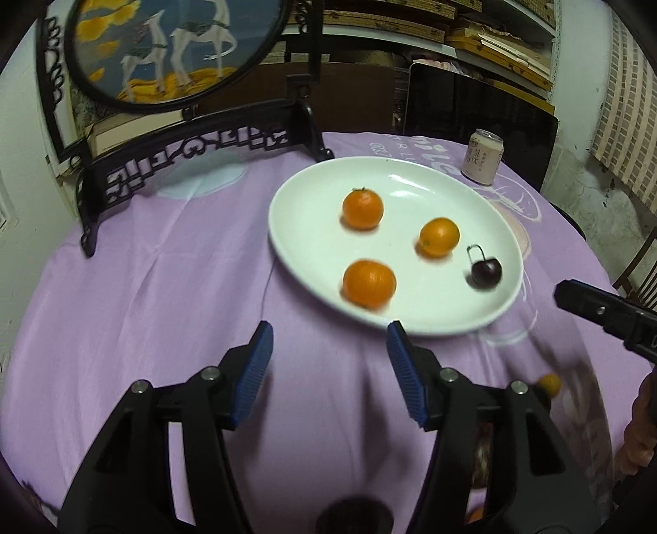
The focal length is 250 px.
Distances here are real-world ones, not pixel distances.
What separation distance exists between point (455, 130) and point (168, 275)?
114.7 cm

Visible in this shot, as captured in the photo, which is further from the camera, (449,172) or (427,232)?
(449,172)

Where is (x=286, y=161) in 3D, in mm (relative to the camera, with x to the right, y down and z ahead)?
(-67, -156, 374)

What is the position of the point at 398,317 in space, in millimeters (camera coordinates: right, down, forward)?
(53, 43, 181)

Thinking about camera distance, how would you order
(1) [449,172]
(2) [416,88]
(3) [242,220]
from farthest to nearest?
(2) [416,88] → (1) [449,172] → (3) [242,220]

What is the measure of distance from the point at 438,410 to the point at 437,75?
1.098 m

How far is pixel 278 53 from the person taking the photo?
75.0 cm

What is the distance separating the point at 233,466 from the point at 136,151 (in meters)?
0.365

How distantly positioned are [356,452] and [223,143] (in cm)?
39.2

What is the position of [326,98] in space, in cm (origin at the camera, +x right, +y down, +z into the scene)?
(-0.9, -65.6, 87.1)

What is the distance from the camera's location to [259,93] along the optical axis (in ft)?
2.734

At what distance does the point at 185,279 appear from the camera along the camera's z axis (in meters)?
0.202

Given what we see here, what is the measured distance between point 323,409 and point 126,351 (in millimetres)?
159

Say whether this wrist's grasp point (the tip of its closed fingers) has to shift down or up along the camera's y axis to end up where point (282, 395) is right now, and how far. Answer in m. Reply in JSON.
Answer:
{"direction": "down", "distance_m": 0.051}

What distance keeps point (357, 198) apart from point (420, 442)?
0.683 feet

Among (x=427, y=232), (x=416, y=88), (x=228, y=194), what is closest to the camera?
(x=427, y=232)

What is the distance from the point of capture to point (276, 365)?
6.15 inches

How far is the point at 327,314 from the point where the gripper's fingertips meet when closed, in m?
0.057

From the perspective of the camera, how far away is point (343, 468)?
4.37 inches

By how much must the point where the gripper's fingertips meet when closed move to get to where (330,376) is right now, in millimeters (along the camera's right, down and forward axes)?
(1, 41, 24)

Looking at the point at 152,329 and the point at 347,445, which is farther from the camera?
the point at 152,329

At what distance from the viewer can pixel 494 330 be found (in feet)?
0.588

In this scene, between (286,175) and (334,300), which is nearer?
(334,300)

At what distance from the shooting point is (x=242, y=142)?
33.8 cm

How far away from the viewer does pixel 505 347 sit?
0.167m

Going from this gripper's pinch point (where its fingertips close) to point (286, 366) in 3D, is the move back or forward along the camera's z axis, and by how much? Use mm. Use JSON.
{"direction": "forward", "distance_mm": 26}

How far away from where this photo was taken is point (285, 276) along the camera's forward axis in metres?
0.209
